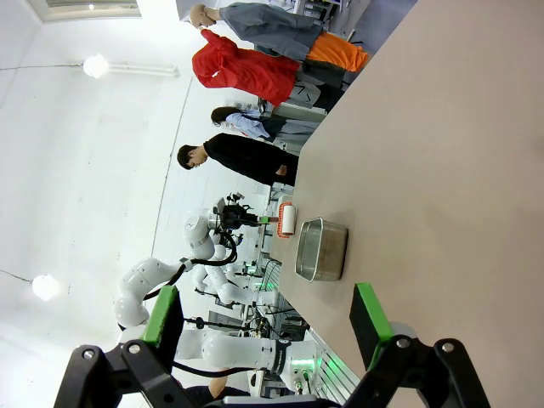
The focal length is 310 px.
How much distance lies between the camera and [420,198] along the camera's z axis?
355mm

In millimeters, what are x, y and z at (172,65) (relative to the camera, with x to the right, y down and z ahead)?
(-1549, -2211, 4236)

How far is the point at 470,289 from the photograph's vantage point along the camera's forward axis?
23.8 centimetres

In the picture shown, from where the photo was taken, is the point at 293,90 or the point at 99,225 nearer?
the point at 293,90

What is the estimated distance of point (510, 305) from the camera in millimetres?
184

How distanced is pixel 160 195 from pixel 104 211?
888 mm

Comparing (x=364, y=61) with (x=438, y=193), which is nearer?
(x=438, y=193)

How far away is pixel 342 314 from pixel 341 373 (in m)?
0.38

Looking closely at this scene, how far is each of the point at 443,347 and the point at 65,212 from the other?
4.85 metres

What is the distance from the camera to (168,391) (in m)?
0.07

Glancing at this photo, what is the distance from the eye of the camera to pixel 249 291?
219.2 centimetres

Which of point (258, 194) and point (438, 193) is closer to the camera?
point (438, 193)

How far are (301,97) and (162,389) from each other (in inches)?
96.90

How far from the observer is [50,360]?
11.468 ft

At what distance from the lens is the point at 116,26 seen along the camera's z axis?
10.678 feet

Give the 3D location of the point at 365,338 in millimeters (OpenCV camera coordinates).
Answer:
(36, 51, 110)

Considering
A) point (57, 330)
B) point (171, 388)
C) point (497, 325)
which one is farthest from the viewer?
point (57, 330)

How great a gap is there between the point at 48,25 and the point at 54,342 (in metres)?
4.76

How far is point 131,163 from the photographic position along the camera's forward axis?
4.30m

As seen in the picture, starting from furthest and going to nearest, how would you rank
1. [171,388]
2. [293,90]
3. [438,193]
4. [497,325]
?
[293,90] > [438,193] > [497,325] > [171,388]

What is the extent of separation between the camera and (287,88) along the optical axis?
7.500ft

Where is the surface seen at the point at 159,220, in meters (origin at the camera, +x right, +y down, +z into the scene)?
(-1.727, 0.173, 4.457)

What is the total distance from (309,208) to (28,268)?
461.5cm
